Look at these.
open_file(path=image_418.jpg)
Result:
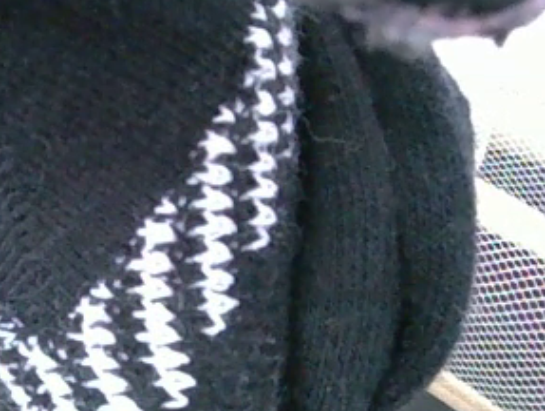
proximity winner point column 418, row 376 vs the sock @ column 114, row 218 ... the sock @ column 114, row 218
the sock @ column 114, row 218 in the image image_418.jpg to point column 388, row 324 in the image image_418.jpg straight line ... 31 mm
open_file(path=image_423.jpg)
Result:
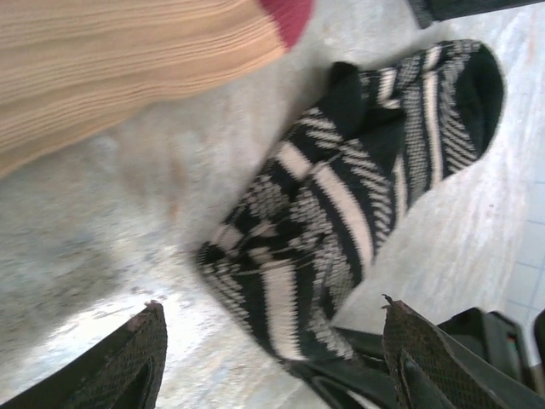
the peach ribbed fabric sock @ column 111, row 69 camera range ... 83 mm
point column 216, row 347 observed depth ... 139 mm
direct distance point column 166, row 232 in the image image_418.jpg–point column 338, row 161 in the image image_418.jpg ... 19 mm
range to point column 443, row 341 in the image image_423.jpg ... 68 mm
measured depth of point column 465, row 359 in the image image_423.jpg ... 62 mm
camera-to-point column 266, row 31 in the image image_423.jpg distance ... 101 mm
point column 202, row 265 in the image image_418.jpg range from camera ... 61 mm
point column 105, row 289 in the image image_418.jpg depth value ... 59 mm
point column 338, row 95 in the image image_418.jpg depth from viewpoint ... 69 mm
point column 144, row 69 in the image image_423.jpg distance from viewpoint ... 88 mm
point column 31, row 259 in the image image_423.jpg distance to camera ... 90 mm
